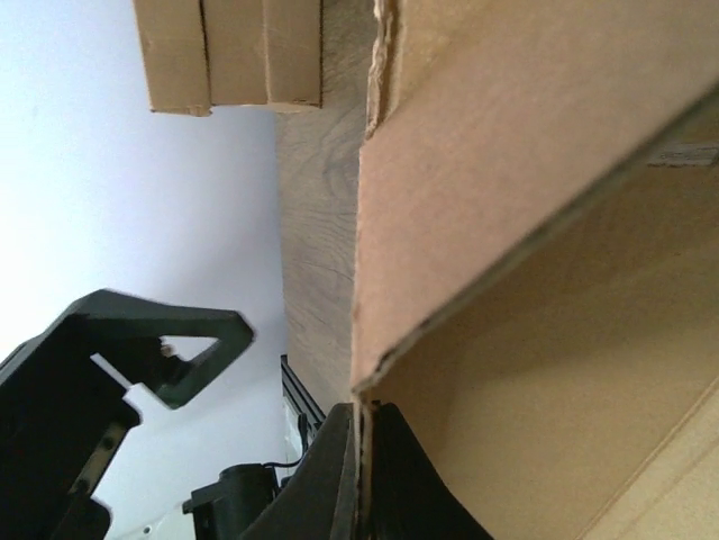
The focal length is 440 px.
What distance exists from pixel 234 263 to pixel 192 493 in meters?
0.352

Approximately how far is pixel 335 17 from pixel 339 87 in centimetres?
5.8

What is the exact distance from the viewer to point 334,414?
86 mm

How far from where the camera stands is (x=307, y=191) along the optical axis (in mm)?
503

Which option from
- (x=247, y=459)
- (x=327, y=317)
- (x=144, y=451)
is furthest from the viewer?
(x=247, y=459)

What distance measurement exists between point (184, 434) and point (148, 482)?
0.298 ft

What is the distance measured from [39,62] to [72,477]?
57.8 centimetres

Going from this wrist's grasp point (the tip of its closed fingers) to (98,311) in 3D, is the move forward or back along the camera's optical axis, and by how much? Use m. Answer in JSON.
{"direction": "forward", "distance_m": 0.087}

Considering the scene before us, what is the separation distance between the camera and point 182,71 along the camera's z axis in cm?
37.5

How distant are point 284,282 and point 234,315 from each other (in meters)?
0.481

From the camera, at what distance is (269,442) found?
76.3cm

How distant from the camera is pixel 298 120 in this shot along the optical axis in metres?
0.509

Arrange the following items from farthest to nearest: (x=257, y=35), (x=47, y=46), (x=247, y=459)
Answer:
(x=247, y=459), (x=47, y=46), (x=257, y=35)

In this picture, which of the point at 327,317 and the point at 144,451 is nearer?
the point at 327,317

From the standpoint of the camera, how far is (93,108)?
0.573 metres

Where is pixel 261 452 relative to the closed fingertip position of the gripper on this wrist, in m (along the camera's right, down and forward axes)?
(-0.169, 0.284, 0.665)

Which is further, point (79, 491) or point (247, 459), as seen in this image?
point (247, 459)

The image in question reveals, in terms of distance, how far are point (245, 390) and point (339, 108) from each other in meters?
0.512

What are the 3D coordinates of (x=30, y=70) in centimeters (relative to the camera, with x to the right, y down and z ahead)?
(-40.7, -24.8, 54.1)

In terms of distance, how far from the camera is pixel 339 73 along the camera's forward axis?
0.380 meters

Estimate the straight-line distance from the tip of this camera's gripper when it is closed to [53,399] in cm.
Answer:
14.6

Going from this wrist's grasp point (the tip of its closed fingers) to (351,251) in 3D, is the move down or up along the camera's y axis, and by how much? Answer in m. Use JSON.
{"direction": "up", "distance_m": 0.051}

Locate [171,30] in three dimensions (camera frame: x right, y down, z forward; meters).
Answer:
(-0.155, -0.199, 0.362)

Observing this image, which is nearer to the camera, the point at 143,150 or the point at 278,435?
the point at 143,150

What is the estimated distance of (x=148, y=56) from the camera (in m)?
0.360

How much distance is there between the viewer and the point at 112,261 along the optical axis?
2.016 feet

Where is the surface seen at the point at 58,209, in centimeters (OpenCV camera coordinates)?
(-39.8, -8.0, 57.8)
